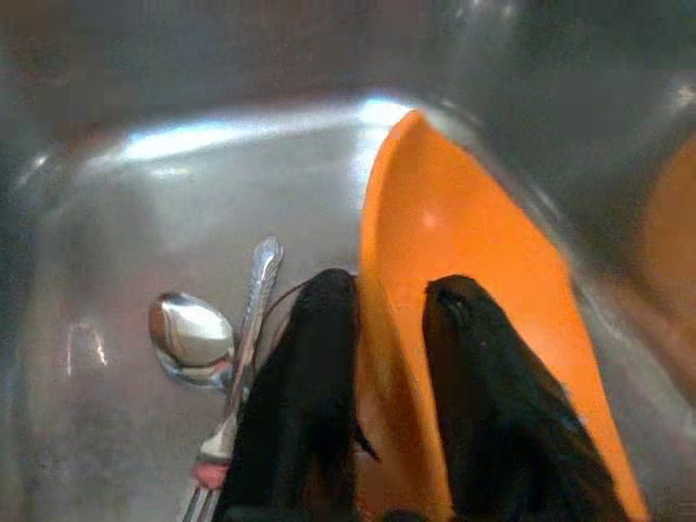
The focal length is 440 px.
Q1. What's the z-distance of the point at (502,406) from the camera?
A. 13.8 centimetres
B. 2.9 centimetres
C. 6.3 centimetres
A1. C. 6.3 centimetres

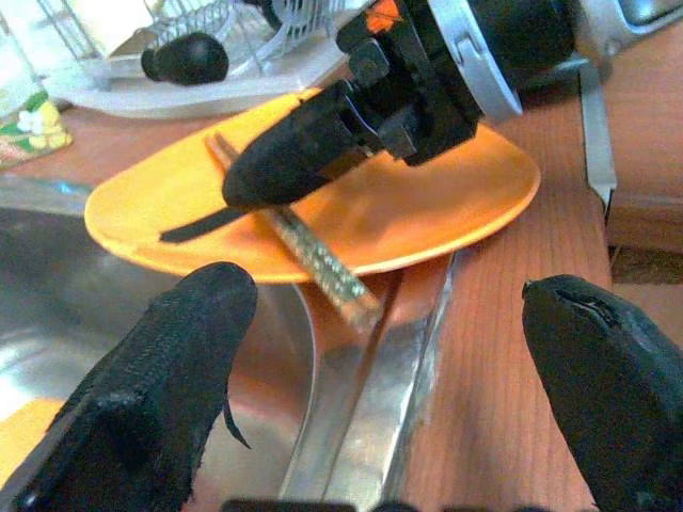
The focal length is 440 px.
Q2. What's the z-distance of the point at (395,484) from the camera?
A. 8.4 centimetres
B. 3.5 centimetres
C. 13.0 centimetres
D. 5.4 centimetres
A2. C. 13.0 centimetres

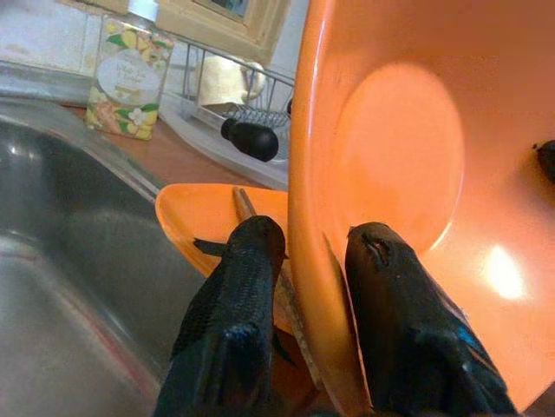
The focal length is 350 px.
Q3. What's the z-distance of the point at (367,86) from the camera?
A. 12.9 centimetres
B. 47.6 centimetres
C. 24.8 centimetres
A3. A. 12.9 centimetres

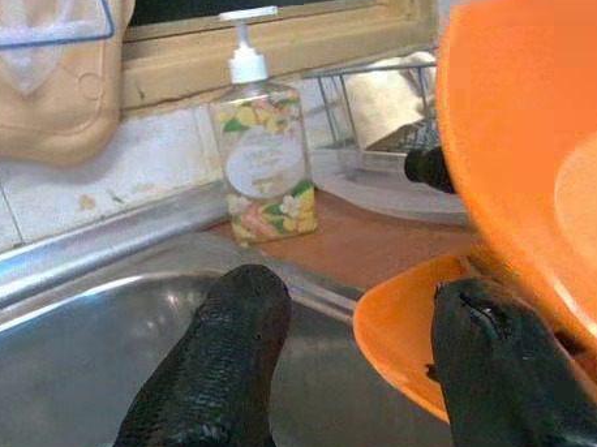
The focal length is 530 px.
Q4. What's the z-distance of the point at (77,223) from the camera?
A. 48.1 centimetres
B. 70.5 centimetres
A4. A. 48.1 centimetres

